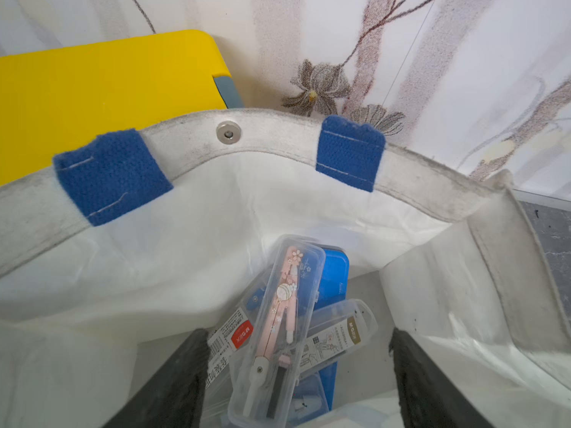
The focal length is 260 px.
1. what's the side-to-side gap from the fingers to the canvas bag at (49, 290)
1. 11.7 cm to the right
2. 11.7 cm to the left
2. 11.7 cm to the left
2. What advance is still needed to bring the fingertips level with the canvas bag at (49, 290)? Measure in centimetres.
2.5 cm
